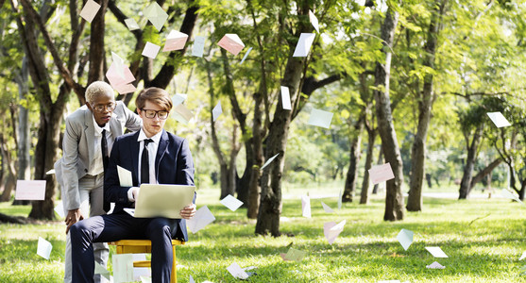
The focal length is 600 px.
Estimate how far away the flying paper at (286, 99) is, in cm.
584.4
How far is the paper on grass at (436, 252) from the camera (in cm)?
660.4
